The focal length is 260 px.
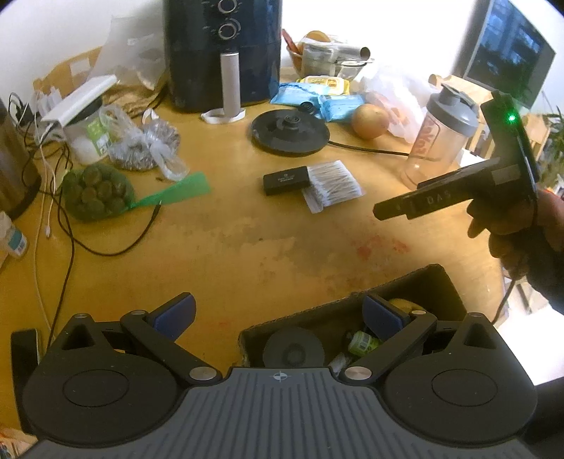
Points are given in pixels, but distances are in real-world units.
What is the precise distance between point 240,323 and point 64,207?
318 millimetres

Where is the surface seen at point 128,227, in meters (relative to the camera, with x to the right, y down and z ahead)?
(-0.198, -0.014, 0.299)

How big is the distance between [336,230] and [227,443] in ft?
0.962

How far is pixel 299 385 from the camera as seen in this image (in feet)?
0.186

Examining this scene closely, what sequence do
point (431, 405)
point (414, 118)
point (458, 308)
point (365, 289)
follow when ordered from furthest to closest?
point (414, 118)
point (365, 289)
point (458, 308)
point (431, 405)

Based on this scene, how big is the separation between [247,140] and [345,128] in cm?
16.7

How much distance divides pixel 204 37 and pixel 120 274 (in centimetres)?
35.6

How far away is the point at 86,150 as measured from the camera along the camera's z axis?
1.022 ft

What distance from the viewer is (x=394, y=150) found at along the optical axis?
40.3 cm

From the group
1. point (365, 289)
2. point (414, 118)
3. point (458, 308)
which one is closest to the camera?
point (458, 308)

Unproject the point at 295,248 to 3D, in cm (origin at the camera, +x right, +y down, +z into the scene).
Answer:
(1.6, 1.1, 30.3)

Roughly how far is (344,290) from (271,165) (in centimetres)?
20.1

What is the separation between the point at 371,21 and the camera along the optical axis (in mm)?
512

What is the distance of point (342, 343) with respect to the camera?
23.4 cm

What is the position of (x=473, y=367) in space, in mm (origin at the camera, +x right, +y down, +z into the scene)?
(55, 37, 53)

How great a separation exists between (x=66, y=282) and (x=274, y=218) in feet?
0.935

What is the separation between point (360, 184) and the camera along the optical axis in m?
0.357

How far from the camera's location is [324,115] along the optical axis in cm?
40.9

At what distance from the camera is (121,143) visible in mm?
329

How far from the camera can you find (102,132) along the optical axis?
1.031 ft

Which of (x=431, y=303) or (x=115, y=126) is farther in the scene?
(x=115, y=126)

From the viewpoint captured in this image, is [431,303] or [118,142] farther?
[118,142]

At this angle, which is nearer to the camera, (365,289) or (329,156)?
(365,289)
